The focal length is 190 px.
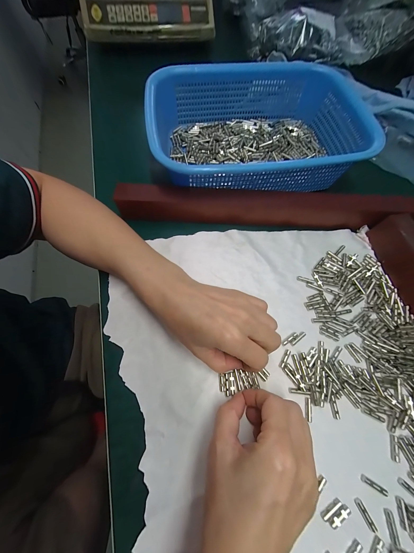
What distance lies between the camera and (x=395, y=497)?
16.7cm

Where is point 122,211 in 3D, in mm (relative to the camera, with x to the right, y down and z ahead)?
(-106, -81, 243)

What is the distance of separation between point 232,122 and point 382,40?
1.214 ft

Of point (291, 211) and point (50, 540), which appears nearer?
point (50, 540)

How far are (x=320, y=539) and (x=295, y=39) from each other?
63.6 centimetres

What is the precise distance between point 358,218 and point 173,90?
1.050ft

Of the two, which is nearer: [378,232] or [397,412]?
[397,412]

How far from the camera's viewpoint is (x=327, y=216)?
261 mm

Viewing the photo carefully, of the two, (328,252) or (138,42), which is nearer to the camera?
(328,252)

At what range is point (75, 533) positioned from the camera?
0.538 ft

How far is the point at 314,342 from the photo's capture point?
0.213 metres

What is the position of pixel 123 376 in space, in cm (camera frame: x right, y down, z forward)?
(-8.4, 10.0, 19.4)

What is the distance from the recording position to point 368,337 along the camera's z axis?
8.44 inches

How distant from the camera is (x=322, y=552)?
15.4 cm

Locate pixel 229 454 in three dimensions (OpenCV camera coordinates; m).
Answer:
(0.016, 0.129, 0.140)

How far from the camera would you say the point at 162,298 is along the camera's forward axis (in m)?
0.173

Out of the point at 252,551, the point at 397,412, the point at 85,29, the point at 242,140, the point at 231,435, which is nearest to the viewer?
the point at 252,551

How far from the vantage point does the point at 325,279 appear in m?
0.239

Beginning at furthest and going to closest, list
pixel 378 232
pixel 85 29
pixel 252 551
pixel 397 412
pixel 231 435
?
pixel 85 29 → pixel 378 232 → pixel 397 412 → pixel 231 435 → pixel 252 551

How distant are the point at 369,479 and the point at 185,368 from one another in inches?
7.37

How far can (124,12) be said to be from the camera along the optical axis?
0.375 metres

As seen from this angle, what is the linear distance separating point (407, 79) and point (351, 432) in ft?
2.119

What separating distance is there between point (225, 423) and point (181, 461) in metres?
0.059
